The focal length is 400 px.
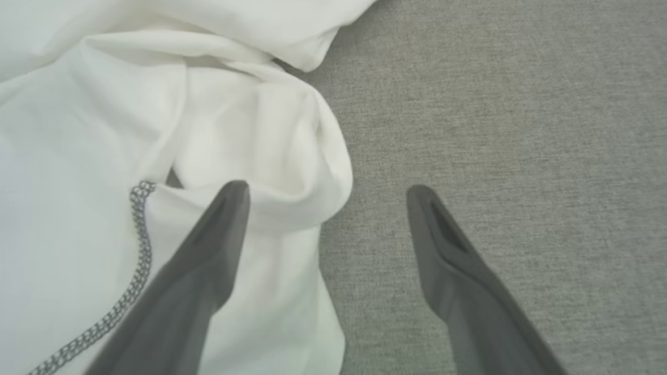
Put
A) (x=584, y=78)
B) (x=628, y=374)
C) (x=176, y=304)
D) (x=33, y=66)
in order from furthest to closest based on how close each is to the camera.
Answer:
(x=584, y=78), (x=33, y=66), (x=628, y=374), (x=176, y=304)

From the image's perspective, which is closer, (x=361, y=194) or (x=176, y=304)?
(x=176, y=304)

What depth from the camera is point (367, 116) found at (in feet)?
0.59

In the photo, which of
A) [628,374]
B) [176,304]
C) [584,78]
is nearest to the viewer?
[176,304]

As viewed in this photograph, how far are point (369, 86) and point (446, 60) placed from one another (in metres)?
0.04

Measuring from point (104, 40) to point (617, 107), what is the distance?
22.9cm

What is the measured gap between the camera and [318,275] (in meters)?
0.15

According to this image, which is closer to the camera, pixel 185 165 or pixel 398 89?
pixel 185 165

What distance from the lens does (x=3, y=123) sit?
0.531ft

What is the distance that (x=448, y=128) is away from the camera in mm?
178

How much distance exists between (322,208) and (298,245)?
0.049 ft

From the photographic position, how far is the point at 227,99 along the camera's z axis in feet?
0.57

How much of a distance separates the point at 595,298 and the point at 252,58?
165mm

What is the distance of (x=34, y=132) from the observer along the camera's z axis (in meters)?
0.16

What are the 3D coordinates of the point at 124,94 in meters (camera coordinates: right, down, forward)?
(-0.088, -0.039, 0.163)

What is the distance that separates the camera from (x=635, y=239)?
158 millimetres

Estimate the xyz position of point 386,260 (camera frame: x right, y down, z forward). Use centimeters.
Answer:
(2.1, 2.8, 15.7)

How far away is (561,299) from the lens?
0.15m

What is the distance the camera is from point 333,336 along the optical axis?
143mm

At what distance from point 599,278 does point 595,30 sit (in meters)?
0.13

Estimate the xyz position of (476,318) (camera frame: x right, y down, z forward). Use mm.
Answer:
(27, 24, 78)

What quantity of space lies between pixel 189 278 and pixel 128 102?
117 millimetres
